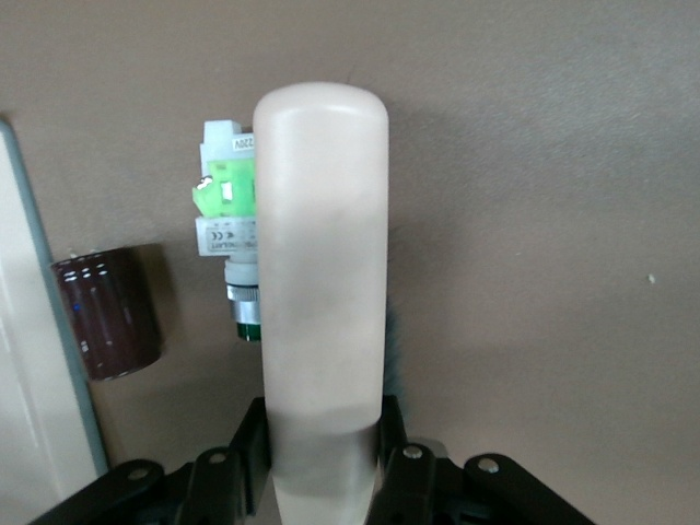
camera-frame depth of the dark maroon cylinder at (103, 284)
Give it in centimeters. approximately 17.0 cm
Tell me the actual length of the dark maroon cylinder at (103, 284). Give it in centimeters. approximately 5.1 cm
